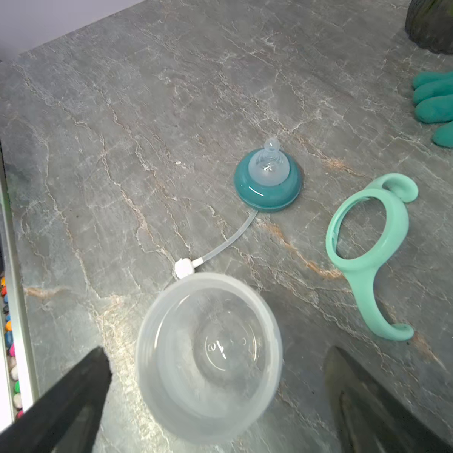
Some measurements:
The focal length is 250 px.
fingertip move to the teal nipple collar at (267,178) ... Right 5 cm, then up 1 cm, then forward 17 cm
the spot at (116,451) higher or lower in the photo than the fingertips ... Lower
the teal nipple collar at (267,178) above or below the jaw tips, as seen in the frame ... Above
